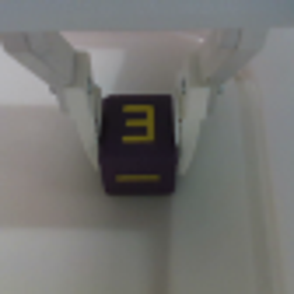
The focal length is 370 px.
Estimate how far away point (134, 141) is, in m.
0.170
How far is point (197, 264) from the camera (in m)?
0.155
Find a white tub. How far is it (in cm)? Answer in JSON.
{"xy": [246, 229], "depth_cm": 16.4}
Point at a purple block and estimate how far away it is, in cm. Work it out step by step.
Position in the image: (145, 155)
Edge pixels: (138, 96), (138, 190)
Span in the image = 190 - 96 = 94 px
Real span ~ 4.6 cm
Depth = focal length * real span / span in the image = 370 * 4.6 / 94 = 18.1 cm
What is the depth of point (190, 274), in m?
0.153
